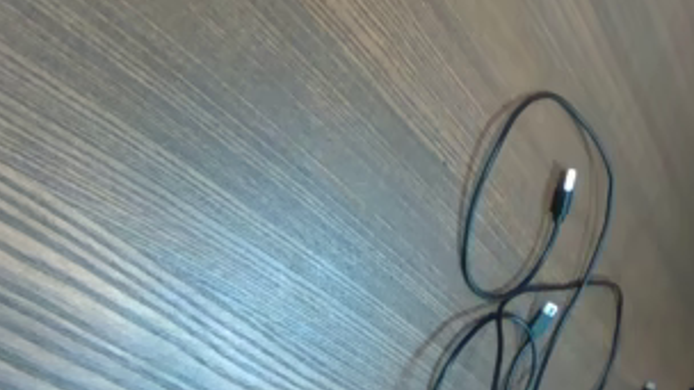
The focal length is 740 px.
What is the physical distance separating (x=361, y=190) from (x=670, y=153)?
14.22 inches

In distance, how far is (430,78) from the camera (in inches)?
14.50

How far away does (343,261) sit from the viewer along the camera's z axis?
13.96 inches

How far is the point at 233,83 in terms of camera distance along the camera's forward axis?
0.938ft

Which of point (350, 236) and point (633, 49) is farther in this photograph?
point (633, 49)

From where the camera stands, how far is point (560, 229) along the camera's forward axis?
1.645 ft

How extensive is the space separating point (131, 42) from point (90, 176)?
4.9cm

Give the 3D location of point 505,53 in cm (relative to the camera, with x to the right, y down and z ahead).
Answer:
(8.8, -7.9, 41.0)

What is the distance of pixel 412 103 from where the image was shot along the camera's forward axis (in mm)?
363

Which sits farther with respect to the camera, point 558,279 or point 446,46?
point 558,279

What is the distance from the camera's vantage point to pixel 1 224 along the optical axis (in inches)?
9.27

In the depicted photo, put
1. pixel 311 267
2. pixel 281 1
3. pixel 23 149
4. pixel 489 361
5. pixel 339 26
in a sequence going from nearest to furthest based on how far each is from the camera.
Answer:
pixel 23 149, pixel 281 1, pixel 339 26, pixel 311 267, pixel 489 361

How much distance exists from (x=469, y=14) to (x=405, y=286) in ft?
0.477

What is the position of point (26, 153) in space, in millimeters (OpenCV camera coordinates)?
(-104, -13, 236)

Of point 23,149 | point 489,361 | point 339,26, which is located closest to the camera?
point 23,149

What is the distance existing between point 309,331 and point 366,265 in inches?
1.71

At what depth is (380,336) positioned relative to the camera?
389 millimetres

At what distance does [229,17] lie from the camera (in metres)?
0.277

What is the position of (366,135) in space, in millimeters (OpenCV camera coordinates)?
(9, -28, 346)

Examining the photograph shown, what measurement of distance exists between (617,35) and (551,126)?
9.1cm

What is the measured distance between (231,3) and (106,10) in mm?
51

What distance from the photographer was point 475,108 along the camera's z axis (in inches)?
15.85

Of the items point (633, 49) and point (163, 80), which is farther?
point (633, 49)
